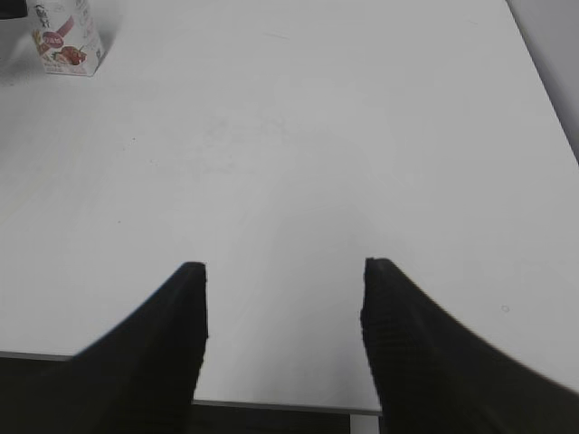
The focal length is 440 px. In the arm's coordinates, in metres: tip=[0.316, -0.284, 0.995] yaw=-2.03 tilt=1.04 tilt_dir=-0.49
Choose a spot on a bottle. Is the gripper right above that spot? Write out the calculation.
Bottle: pixel (66, 41)
Spot straight below the gripper: (267, 427)
Error right in the picture: about -0.204 m
Error up in the picture: about 0.345 m
Picture right, in the arm's axes = (cos(yaw), sin(yaw)) = (cos(-2.03), sin(-2.03)) = (-0.443, -0.896)
Picture up, in the arm's axes = (-sin(yaw), cos(yaw)) = (0.896, -0.443)
Move = error right * picture right + error up * picture up = -0.204 * (-0.443, -0.896) + 0.345 * (0.896, -0.443) = (0.399, 0.030) m
Target = tip + move = (0.316, -0.284) + (0.399, 0.030) = (0.715, -0.254) m
Length of the move = sqrt(0.399^2 + 0.030^2) = 0.400 m
Lined up (within 0.02 m)? 0.400 >= 0.02, so no
